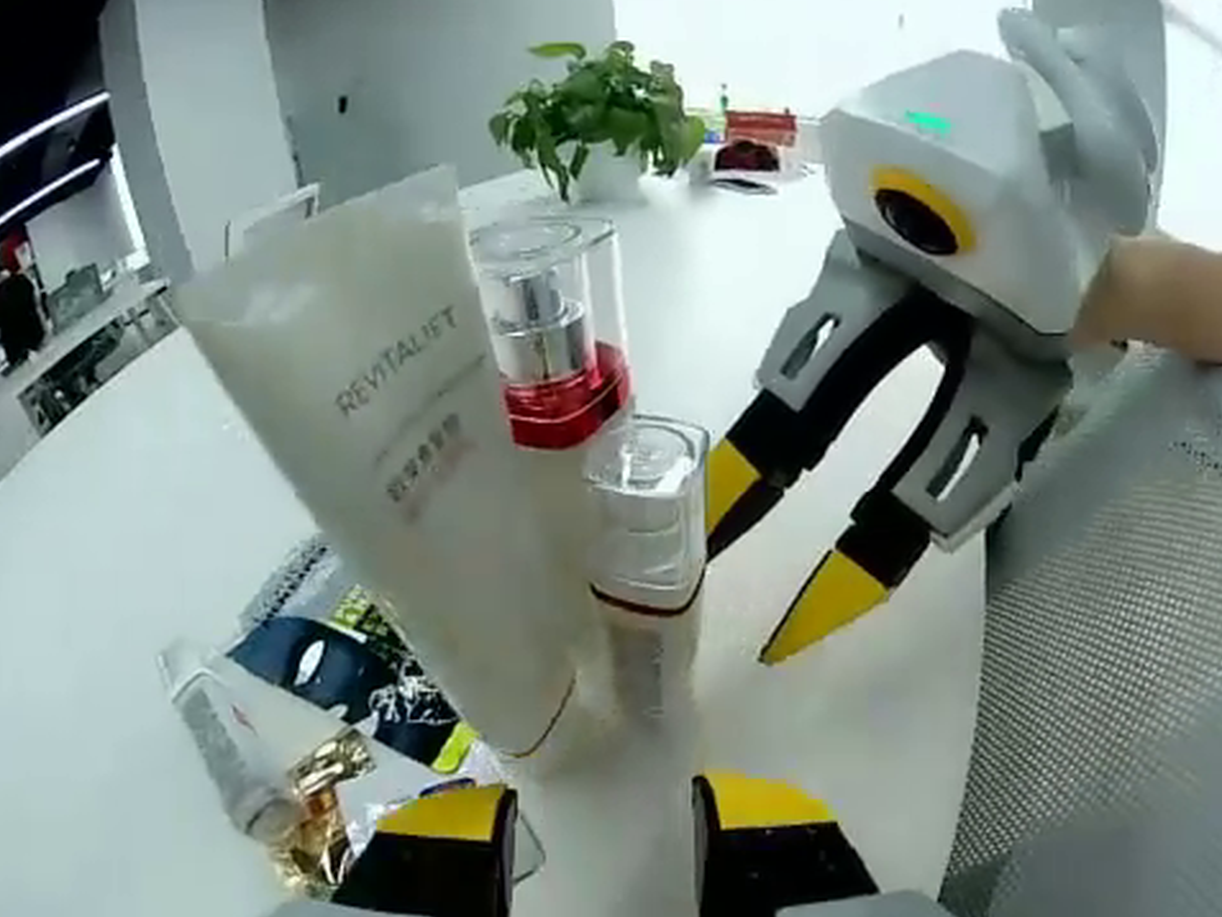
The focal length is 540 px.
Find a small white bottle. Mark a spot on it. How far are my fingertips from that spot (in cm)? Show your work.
Where the fingertips would meet: at (583, 739), depth ≈ 12.4 cm
Small white bottle: at (646, 467), depth ≈ 12.2 cm
Ahead = object depth − fingertip depth = 12.2 − 12.4 = -0.2 cm
Right of the fingertips ≈ 1.4 cm
Down from the fingertips ≈ -6.5 cm
Distance = √(ahead² + right² + down²) = √((-0.2)² + 1.4² + (-6.5)²) = 6.7 cm
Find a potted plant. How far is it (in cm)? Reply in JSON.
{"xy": [613, 121], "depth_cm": 70.9}
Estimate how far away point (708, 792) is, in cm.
9.5
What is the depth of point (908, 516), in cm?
13.4
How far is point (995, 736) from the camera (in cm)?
17.6
